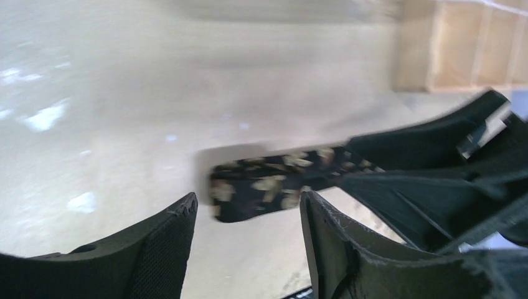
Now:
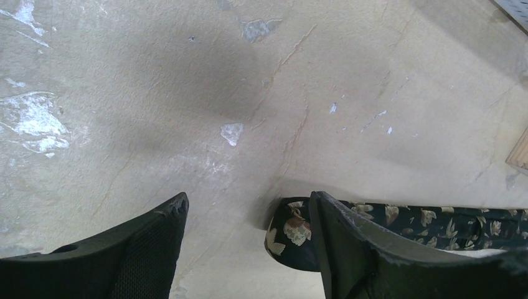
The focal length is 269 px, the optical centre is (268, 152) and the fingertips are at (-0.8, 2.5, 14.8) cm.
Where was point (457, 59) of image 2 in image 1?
[276, 36]
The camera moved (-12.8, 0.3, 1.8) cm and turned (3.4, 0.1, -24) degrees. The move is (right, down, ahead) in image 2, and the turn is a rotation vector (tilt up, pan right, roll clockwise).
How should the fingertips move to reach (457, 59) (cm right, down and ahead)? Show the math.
In image 1: (276, 36)
Lens distortion: small
Corrected for the turn = (276, 36) rotated by (-3.4, -0.1, 24) degrees = (318, 67)
Parallax in x = 318 - 457 = -139 px
Pixels from centre = 318 - 268 = 50 px
Depth = (focal length · move right - pixels from centre · move ahead) / parallax = (269 · (-12.8) - 50 · 1.8) / (-139) = (-3443.2 - 90) / (-139) = -3533.2 / (-139) = 25.4 cm
Right of the camera ≈ 18.2 cm
Down from the camera ≈ -8.9 cm
Offset = (right, down, depth) - fingertips = (18.2, -8.9, 25.4) - (-0.8, 2.5, 14.8) = (19.0, -11.4, 10.6) cm
Between the fingers? no
